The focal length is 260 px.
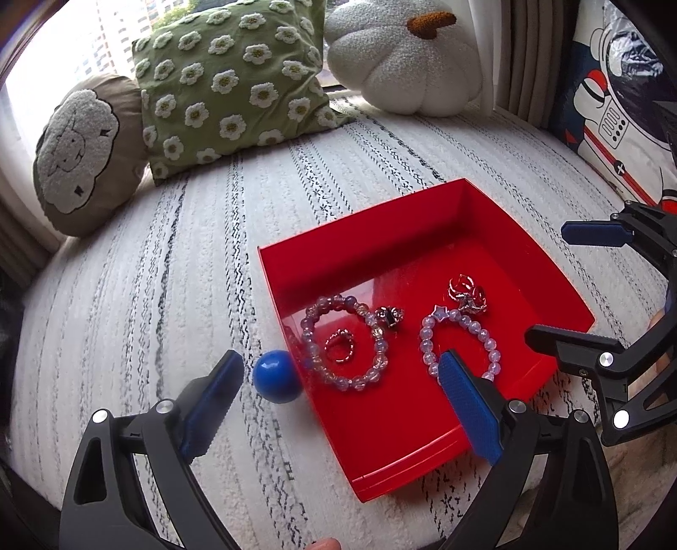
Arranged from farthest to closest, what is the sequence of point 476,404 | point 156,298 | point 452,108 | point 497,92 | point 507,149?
point 497,92, point 452,108, point 507,149, point 156,298, point 476,404

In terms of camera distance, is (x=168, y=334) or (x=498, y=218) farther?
(x=168, y=334)

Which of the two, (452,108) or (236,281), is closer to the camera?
(236,281)

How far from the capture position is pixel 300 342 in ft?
0.636

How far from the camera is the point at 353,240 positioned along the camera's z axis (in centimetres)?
21.5

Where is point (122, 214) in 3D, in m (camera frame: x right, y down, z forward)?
(-0.425, -0.132, 0.372)

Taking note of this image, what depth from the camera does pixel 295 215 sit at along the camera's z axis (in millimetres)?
286

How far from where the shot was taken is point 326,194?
302mm

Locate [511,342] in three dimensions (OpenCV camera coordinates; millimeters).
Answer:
(143, 50, 174)

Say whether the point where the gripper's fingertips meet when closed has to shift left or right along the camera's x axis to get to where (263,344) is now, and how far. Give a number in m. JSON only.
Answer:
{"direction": "left", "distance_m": 0.060}

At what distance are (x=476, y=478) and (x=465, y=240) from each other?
21.4 cm

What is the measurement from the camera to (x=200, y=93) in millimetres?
305

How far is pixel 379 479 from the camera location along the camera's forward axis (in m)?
0.131

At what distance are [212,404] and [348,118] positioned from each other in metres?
0.499

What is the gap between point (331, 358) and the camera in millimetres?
186

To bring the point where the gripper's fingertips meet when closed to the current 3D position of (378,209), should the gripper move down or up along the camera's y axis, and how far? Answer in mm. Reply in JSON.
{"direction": "up", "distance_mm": 93}

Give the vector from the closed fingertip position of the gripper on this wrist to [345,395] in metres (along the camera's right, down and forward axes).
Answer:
(0.006, 0.045, 0.039)

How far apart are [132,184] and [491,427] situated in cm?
60.8

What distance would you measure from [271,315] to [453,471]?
190 mm

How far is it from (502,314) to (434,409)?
10.1cm

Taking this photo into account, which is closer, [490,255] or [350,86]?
[490,255]

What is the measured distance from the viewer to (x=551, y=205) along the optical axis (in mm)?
262

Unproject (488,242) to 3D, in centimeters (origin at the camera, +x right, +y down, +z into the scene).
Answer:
(14.7, -3.7, 21.9)

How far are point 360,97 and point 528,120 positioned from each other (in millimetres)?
445

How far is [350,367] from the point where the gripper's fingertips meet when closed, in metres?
0.059

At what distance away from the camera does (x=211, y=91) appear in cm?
30.7

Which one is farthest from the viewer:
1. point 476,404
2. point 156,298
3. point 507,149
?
point 507,149
